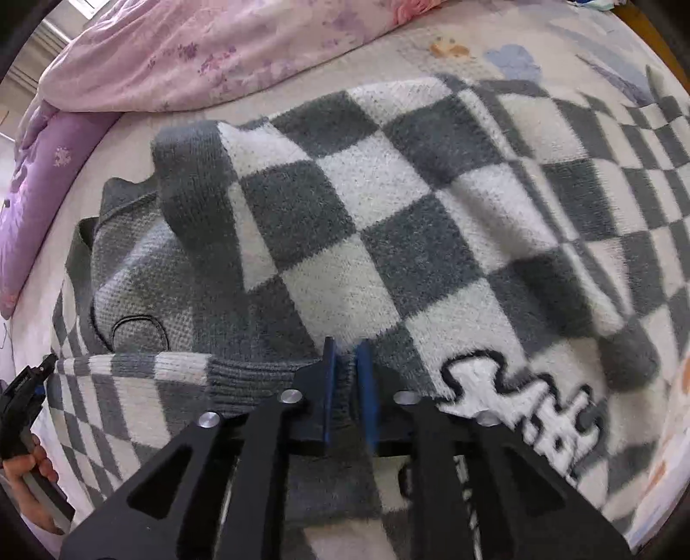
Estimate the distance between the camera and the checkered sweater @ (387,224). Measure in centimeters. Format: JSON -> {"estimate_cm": 12.3}
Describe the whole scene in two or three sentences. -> A grey and off-white checked knit garment lies loosely spread on a pale, patterned bed-like surface, with black gripper jaws reaching over it from the bottom of the view. Pink and purple floral fabric is bunched along the top and left. At the lower left edge, a hand holds another black gripper-like device.
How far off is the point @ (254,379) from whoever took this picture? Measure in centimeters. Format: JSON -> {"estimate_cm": 11.2}
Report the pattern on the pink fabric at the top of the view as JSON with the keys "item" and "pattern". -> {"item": "pink fabric", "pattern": "floral"}
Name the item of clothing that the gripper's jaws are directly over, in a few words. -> A knitted sweater
